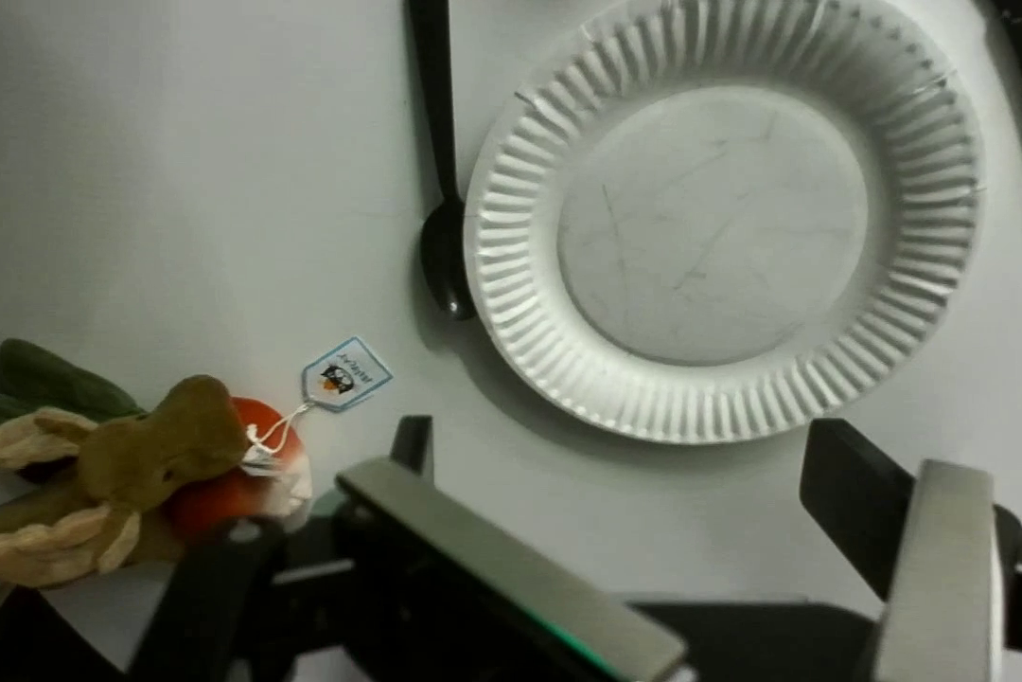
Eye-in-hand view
Question: I'm about to grab the paper tag at pixel (346, 375). How wide is it?
A) 0.9 cm
B) 3.5 cm
C) 1.8 cm
D) 0.4 cm
Answer: B

Question: Give me the range from the camera to the brown plush toy at pixel (85, 527).
A) 30.8 cm
B) 70.4 cm
C) 46.5 cm
D) 20.4 cm
Answer: A

Question: The brown plush toy at pixel (85, 527) from the white paper plate at pixel (725, 197), distance?
A) 60.0 cm
B) 32.2 cm
Answer: B

Question: Estimate the camera's range to the white paper plate at pixel (725, 197).
A) 63.8 cm
B) 31.6 cm
Answer: B

